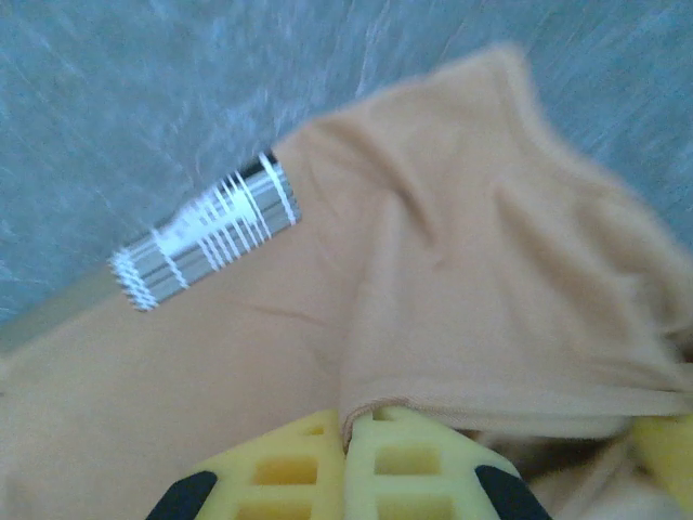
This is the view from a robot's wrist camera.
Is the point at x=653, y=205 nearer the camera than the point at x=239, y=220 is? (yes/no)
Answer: No.
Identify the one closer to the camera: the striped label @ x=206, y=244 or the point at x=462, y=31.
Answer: The striped label @ x=206, y=244 is nearer.
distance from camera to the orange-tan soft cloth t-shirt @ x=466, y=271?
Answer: The depth is 0.182 meters.
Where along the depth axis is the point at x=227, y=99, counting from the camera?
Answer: That's 0.185 meters.
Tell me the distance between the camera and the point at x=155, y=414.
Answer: 0.164 meters from the camera.
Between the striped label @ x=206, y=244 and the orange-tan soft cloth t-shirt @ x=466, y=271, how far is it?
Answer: roughly 0.107 meters
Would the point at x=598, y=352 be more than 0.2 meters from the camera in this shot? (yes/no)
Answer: No.
